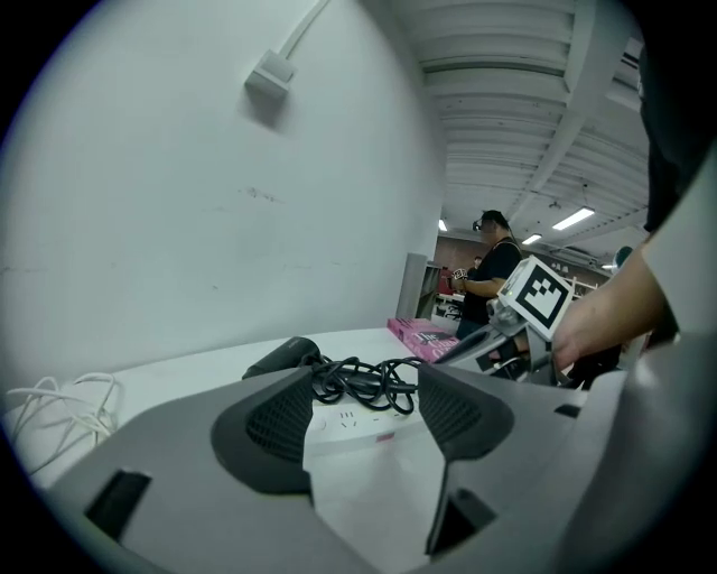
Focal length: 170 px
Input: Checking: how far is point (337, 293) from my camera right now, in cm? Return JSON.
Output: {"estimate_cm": 57.8}
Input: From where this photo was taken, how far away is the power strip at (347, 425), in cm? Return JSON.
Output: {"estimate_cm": 16.3}
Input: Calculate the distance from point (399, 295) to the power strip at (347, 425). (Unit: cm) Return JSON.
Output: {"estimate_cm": 102.7}
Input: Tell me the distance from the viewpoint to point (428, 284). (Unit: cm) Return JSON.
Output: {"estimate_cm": 133.2}
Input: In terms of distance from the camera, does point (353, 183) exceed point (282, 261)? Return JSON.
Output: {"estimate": true}
